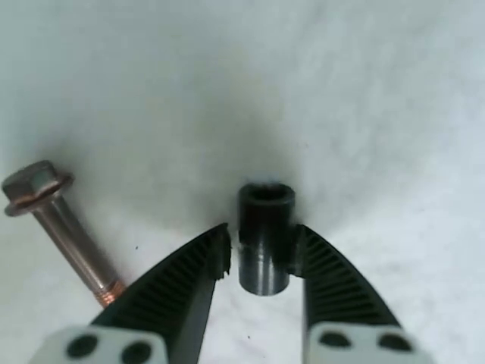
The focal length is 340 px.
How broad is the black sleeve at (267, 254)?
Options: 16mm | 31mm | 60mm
16mm
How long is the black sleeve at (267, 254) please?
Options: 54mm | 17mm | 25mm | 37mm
37mm
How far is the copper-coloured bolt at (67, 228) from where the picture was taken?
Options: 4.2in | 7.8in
4.2in
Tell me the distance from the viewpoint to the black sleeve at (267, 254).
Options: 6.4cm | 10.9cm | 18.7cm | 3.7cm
10.9cm
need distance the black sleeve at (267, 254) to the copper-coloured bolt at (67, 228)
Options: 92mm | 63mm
63mm
